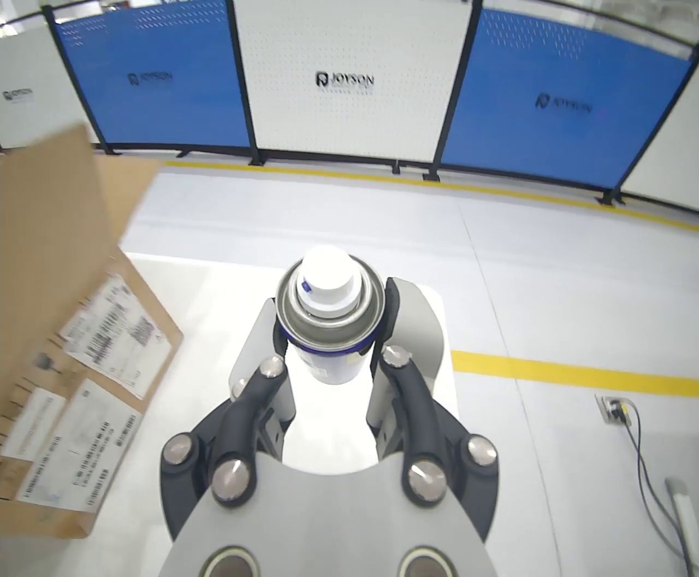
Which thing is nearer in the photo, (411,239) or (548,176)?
(411,239)

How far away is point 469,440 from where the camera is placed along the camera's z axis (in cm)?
6.6

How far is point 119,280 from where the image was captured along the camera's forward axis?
0.257 m

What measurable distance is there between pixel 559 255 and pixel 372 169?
141.8cm

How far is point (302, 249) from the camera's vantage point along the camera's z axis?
143.1cm

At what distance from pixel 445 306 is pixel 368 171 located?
1353 mm

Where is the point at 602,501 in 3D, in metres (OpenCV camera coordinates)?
(0.782, 0.654, 0.697)

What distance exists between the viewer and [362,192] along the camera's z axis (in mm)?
1845

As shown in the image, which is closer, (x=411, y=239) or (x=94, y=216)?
(x=94, y=216)

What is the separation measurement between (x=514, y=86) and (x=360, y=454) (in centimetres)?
229.1

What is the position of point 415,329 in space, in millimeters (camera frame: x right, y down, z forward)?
(26, 16, 93)

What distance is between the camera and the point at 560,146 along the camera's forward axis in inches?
72.00

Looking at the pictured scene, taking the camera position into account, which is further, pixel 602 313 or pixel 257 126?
pixel 257 126

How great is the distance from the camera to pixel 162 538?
0.720ft

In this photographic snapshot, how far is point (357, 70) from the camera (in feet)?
5.595

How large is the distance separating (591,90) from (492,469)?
2536mm

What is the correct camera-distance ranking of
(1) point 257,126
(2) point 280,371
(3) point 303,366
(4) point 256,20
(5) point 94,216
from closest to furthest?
(2) point 280,371 < (5) point 94,216 < (3) point 303,366 < (4) point 256,20 < (1) point 257,126

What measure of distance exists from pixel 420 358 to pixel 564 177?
2714mm

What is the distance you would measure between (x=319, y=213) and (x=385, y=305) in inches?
64.35

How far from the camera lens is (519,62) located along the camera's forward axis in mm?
1516

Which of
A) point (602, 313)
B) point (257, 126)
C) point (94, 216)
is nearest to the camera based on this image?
point (94, 216)

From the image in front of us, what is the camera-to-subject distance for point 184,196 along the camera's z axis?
5.833 ft

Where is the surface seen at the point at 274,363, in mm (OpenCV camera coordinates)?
(-22, 26, 84)
